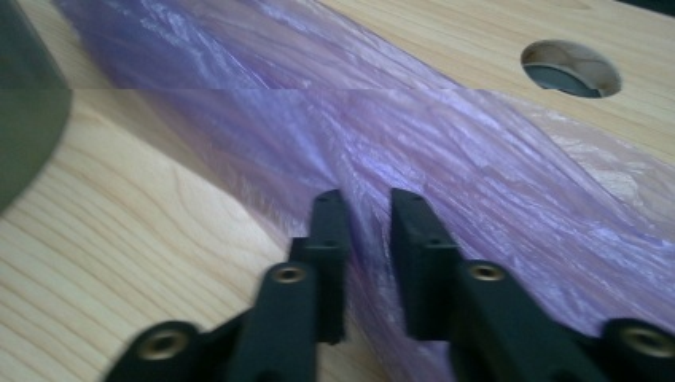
Operator: Which is the more distant of point (557, 344) and point (67, 78)?
Robot: Point (67, 78)
Operator: Of the bag near (478, 159) and point (529, 38), which is a longer way from the camera?
Robot: Point (529, 38)
Operator: distance from the bag near (478, 159) to point (449, 50)? No need to be exact. Write numbers in words.
Robot: Seventy-three millimetres
Operator: Which is farther out, point (166, 134) or point (449, 50)?
Robot: Point (449, 50)
Operator: Determine the distance from point (316, 23) to point (470, 24). No need to be exact. Write numbers in words.
Robot: Eighty-nine millimetres
Operator: distance camera point (470, 24)
No need to be exact. Write numbers in words.
Robot: One hundred ninety-nine millimetres
Operator: camera to point (316, 23) distance pls
No need to be exact. Write numbers in words.
Robot: One hundred ninety-three millimetres
